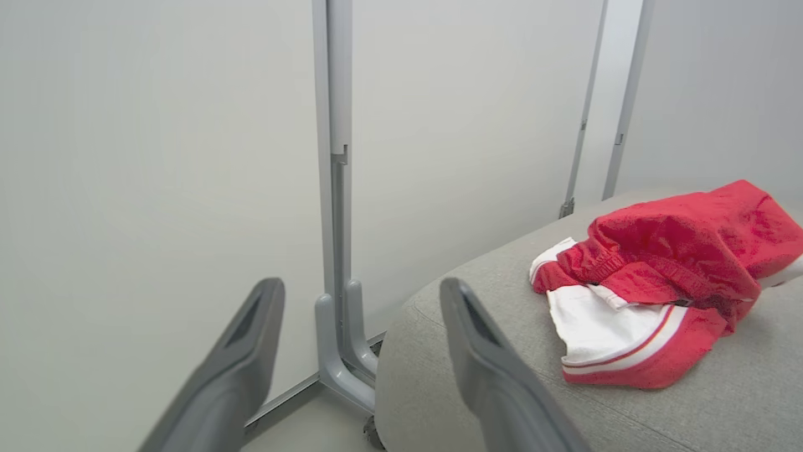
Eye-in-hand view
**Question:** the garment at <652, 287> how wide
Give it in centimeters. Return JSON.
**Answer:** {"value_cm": 14.7}

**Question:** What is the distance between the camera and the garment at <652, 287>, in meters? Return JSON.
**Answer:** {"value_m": 0.397}

